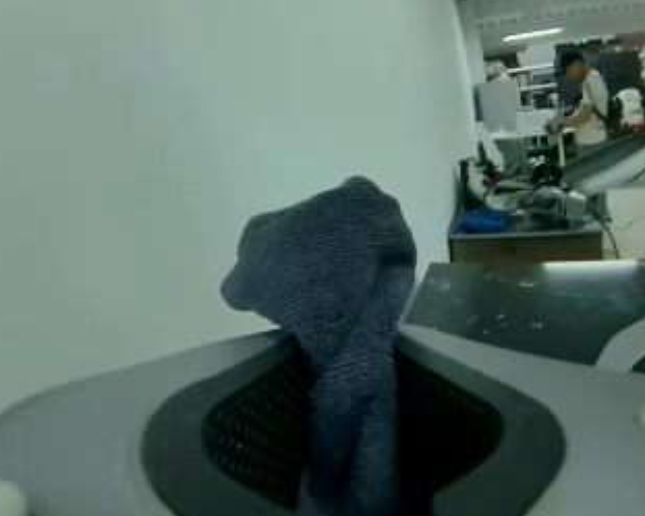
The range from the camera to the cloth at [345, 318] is 3.8 inches.
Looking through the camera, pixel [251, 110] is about 8.0 inches away.
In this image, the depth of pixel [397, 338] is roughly 3.9 inches.
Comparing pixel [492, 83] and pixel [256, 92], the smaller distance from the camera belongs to pixel [256, 92].
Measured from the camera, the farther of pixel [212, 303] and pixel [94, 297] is pixel [212, 303].
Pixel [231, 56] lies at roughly 7.1 inches from the camera.
